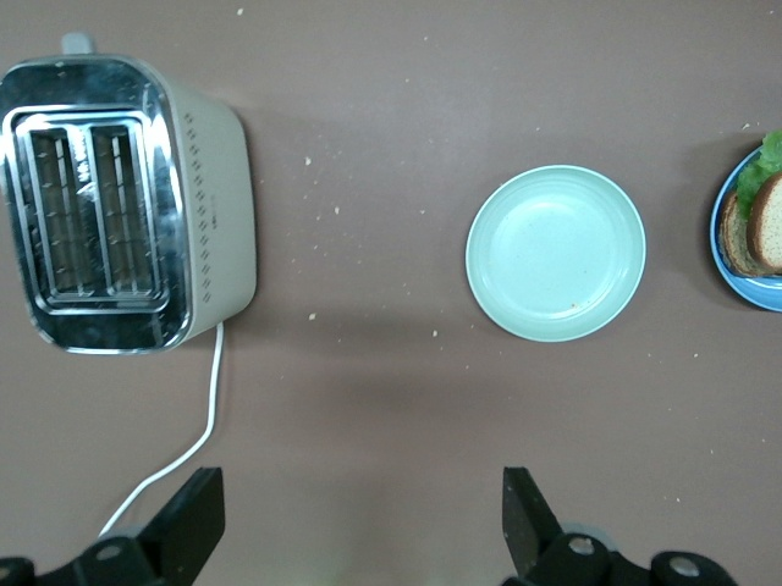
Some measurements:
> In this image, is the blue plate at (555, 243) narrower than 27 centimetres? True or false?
True
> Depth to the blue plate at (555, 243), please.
53.7 centimetres
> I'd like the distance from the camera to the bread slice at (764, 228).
47.1 centimetres
